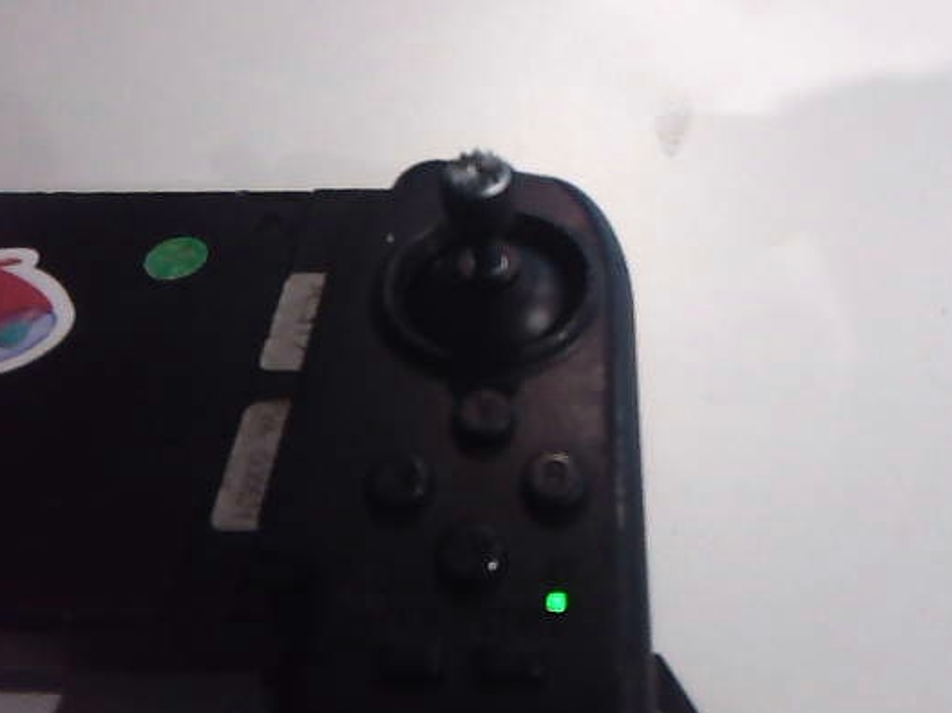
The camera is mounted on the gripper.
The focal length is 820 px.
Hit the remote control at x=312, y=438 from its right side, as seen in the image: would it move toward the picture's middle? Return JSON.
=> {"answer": "no"}
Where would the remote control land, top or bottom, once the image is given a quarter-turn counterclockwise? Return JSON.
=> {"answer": "bottom"}
